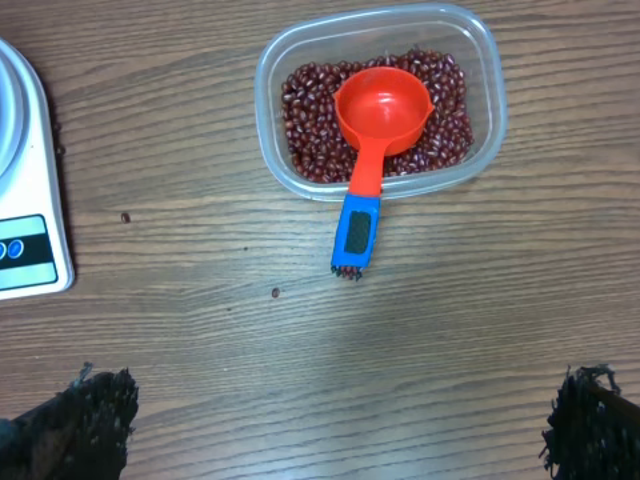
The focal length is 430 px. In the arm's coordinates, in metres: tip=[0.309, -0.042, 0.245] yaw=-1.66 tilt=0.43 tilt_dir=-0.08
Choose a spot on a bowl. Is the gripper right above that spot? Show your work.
Bowl: pixel (356, 35)
Going straight down, the gripper lands at: (352, 281)
Gap right in the picture ≈ 0.003 m
Gap up in the picture ≈ 0.171 m
Picture right, in the arm's axes = (cos(yaw), sin(yaw)) = (cos(-1.66), sin(-1.66)) = (-0.089, -0.996)
Picture up, in the arm's axes = (-sin(yaw), cos(yaw)) = (0.996, -0.089)
Move = gap right × picture right + gap up × picture up = 0.003 × (-0.089, -0.996) + 0.171 × (0.996, -0.089) = (0.170, -0.018) m
Target = tip + move = (0.309, -0.042) + (0.170, -0.018) = (0.479, -0.060) m
Distance to move = √(0.170² + (-0.018)²) = 0.171 m
Lined up (within 0.02 m)? 0.171 ≥ 0.02, so no
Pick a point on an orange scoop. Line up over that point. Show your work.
Orange scoop: pixel (383, 102)
Going straight down, the gripper lands at: (352, 281)
Gap right in the picture ≈ 0.023 m
Gap up in the picture ≈ 0.135 m
Picture right, in the arm's axes = (cos(yaw), sin(yaw)) = (cos(-1.66), sin(-1.66)) = (-0.089, -0.996)
Picture up, in the arm's axes = (-sin(yaw), cos(yaw)) = (0.996, -0.089)
Move = gap right × picture right + gap up × picture up = 0.023 × (-0.089, -0.996) + 0.135 × (0.996, -0.089) = (0.132, -0.035) m
Target = tip + move = (0.309, -0.042) + (0.132, -0.035) = (0.441, -0.077) m
Distance to move = √(0.132² + (-0.035)²) = 0.137 m
Already lined up (within 0.02 m)? 0.137 ≥ 0.02, so no
